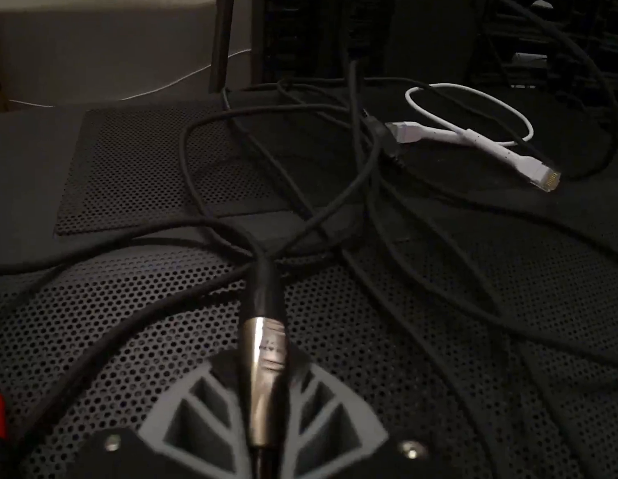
Euclidean distance the point at (x=511, y=352) to the point at (x=130, y=406) (cm)	12.5
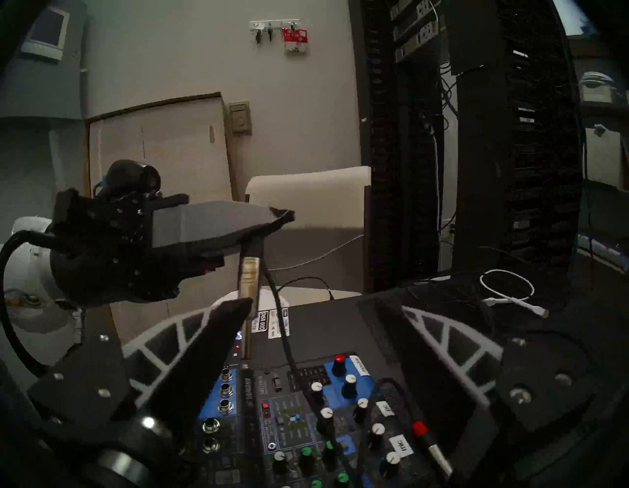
Euclidean distance the mixer at (x=306, y=415) to the point at (x=376, y=378) (cm)	10.2
